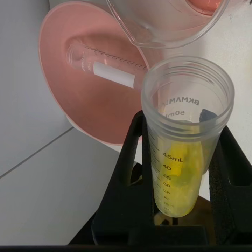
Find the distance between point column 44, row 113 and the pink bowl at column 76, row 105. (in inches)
4.7in.
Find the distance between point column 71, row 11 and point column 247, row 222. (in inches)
8.7in.
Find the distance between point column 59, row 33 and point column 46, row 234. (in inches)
18.2in.
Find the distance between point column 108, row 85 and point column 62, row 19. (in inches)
3.8in.
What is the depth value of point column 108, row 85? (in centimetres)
30.5cm.
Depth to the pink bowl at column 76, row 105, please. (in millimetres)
295mm.
